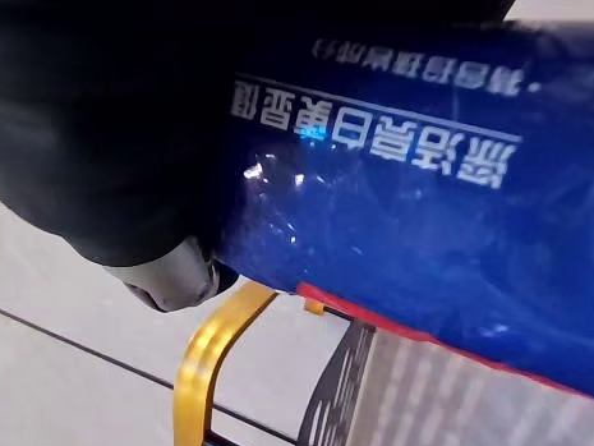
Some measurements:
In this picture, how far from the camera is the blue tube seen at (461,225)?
about 5.3 cm

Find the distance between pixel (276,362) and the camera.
about 26.9 cm

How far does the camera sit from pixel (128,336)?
about 33.2 cm

